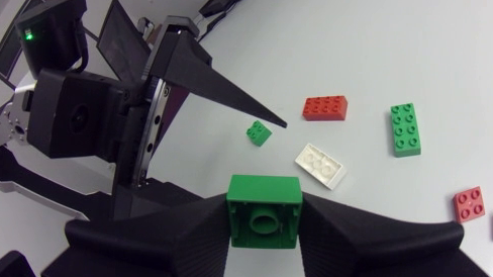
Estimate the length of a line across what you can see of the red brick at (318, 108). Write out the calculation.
Actual span ~ 6.6 cm
Endpoints: (303, 108), (347, 108)
Apparent span = 347 - 303 = 44 px
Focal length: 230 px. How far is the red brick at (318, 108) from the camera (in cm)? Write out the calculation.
Depth = focal length * actual span / apparent span = 230 * 6.6 / 44 = 34.5 cm
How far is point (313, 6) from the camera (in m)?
0.515
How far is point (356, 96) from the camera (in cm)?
32.3
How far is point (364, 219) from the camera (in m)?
0.060
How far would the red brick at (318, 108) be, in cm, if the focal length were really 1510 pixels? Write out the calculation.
Depth = focal length * actual span / apparent span = 1510 * 6.6 / 44 = 226.5 cm
